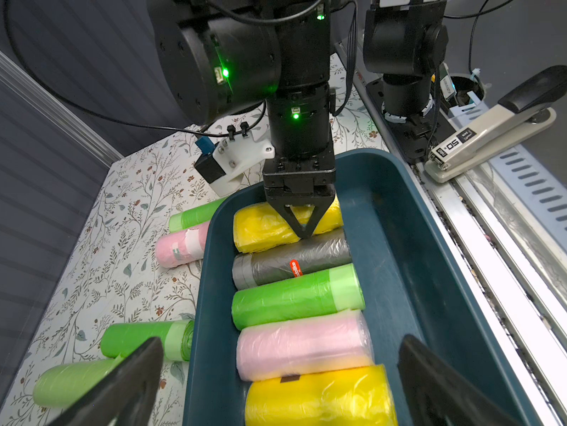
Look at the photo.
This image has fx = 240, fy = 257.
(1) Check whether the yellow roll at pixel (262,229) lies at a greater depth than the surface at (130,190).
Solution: No.
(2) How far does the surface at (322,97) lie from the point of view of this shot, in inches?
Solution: Around 7.5 inches.
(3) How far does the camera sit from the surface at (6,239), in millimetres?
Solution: Around 470 millimetres.
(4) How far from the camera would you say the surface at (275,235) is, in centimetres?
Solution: Around 28.7 centimetres.
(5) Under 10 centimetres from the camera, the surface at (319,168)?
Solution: No.
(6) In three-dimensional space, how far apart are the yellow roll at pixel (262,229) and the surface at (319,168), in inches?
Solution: Around 4.6 inches.
